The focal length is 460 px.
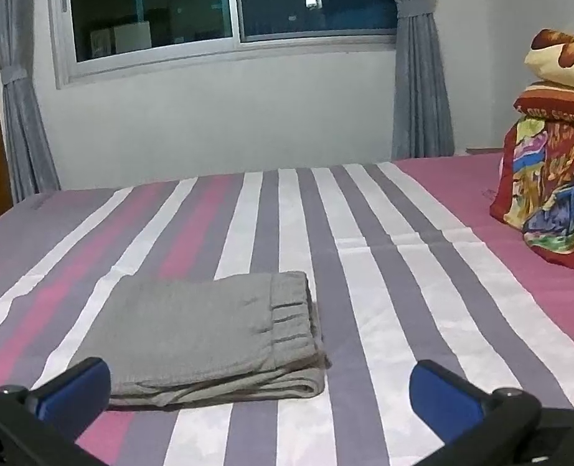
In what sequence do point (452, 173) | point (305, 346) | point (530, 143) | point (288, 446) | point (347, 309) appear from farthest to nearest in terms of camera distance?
point (452, 173) > point (530, 143) > point (347, 309) > point (305, 346) > point (288, 446)

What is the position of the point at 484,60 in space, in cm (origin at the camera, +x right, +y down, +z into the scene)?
(100.1, -87.8, 207.7)

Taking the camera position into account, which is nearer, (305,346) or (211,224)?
(305,346)

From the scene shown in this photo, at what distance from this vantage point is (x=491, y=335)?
1.739 ft

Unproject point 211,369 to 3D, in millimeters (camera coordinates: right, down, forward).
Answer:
(-76, 138, 452)

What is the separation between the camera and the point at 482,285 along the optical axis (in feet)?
2.132

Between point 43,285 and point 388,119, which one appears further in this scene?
point 388,119

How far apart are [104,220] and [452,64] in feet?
5.855

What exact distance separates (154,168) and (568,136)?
6.065 feet

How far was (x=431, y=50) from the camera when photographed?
1.994 metres

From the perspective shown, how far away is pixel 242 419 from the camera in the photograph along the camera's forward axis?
431 mm

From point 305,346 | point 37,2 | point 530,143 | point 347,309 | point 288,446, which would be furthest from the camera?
point 37,2

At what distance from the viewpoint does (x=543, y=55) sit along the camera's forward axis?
2.605 feet

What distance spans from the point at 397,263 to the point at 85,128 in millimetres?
1872

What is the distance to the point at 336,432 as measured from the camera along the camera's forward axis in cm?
40.8

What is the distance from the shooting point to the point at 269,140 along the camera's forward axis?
2.166 m

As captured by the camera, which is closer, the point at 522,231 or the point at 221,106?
the point at 522,231

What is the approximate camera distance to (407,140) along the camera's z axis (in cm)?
211.0

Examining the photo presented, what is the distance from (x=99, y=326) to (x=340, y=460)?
1.216ft

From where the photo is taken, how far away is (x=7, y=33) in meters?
1.774

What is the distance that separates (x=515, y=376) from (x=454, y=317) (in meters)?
0.141

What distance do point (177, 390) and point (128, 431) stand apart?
2.63 inches

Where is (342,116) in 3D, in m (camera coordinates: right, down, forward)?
(0.269, -0.561, 2.159)
